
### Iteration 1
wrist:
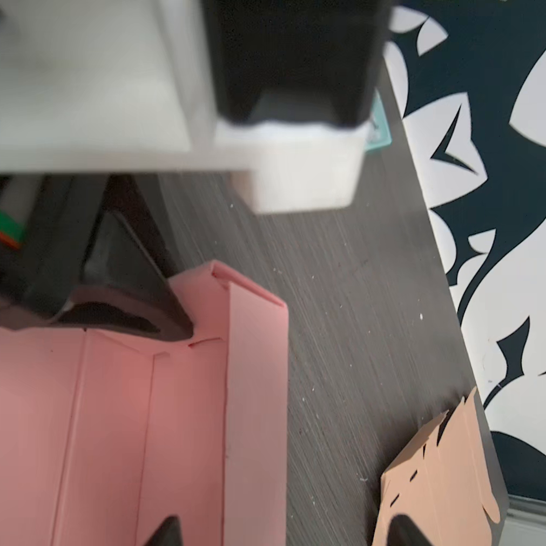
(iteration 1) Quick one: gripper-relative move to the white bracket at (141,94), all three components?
left: 26 mm, up: 93 mm and forward: 16 mm

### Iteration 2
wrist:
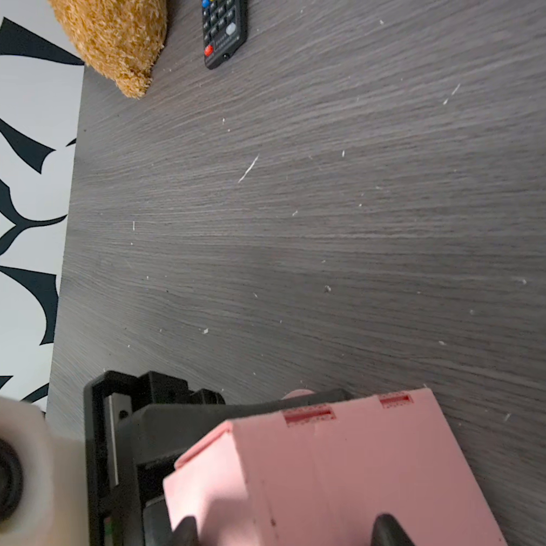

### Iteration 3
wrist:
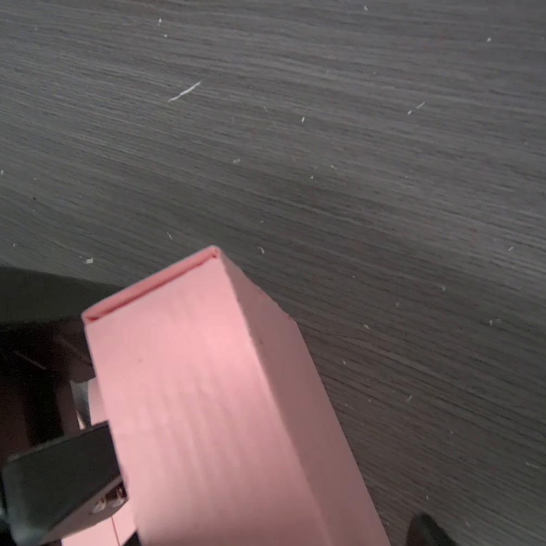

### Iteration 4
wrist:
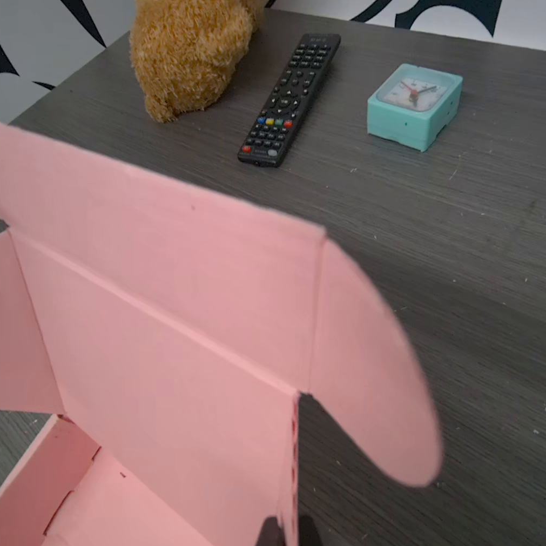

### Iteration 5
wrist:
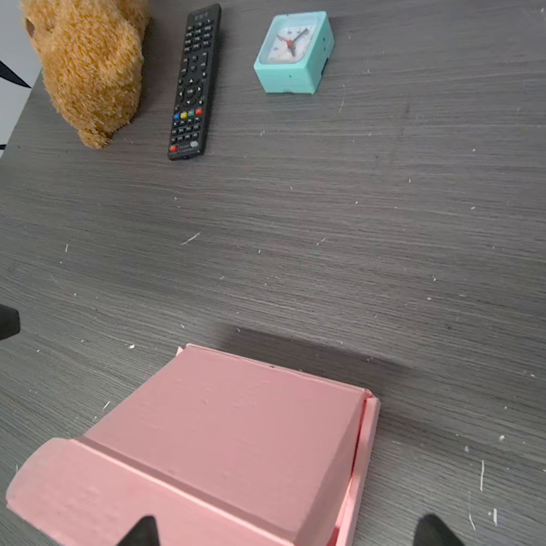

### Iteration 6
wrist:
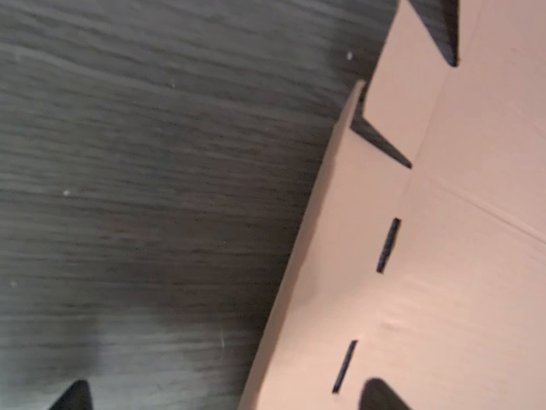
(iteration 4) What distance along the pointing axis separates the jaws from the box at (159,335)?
~35 mm
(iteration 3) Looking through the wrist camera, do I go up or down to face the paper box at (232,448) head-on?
up
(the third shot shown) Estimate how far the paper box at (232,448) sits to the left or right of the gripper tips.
left: 13 mm
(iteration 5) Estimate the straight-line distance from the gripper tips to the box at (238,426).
~115 mm
